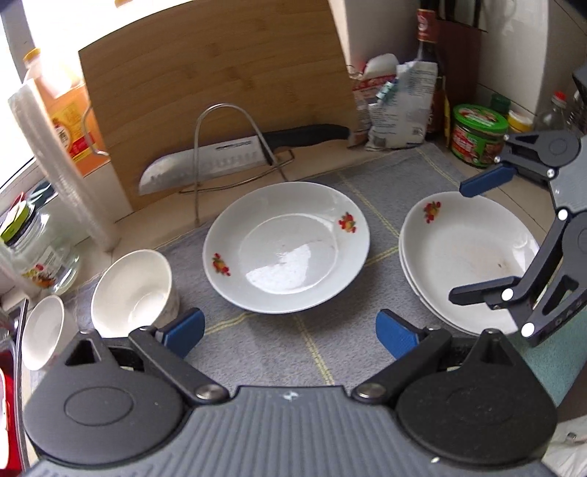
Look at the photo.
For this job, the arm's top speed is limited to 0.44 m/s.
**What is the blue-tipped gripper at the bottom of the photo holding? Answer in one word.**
Nothing

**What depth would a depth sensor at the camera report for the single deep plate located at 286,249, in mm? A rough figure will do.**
313 mm.

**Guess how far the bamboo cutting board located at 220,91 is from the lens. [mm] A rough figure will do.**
300 mm.

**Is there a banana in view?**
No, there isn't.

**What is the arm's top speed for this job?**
0.44 m/s

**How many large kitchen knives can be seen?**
There is one large kitchen knife.

